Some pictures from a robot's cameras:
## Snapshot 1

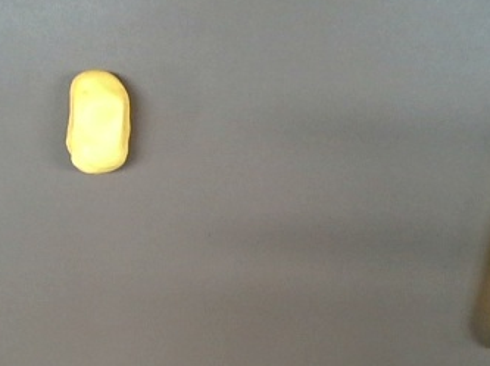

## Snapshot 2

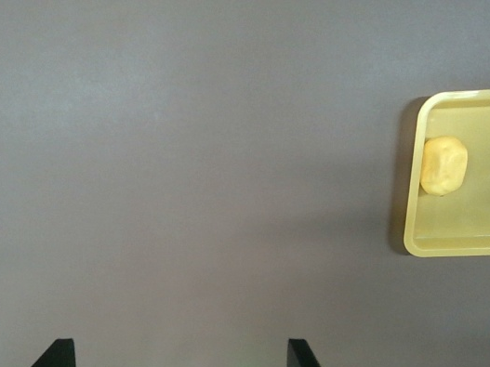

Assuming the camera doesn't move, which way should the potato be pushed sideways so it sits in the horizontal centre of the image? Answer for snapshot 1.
right
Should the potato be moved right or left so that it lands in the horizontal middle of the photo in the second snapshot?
left
